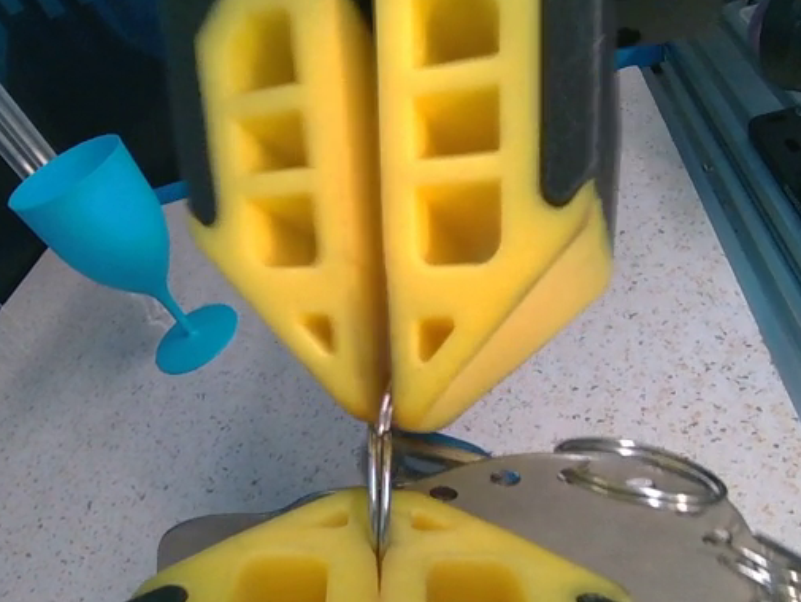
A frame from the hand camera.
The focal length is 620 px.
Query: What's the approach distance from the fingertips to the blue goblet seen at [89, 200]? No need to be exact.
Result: The approach-axis offset between the TCP and the blue goblet seen at [89, 200] is 0.29 meters.
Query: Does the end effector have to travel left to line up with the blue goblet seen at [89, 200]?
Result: yes
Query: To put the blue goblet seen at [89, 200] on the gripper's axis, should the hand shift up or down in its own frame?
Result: In the gripper's frame, the vertical direction toward the blue goblet seen at [89, 200] is down.
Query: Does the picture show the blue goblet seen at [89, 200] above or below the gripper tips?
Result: In the picture, the blue goblet seen at [89, 200] is above the gripper tips.
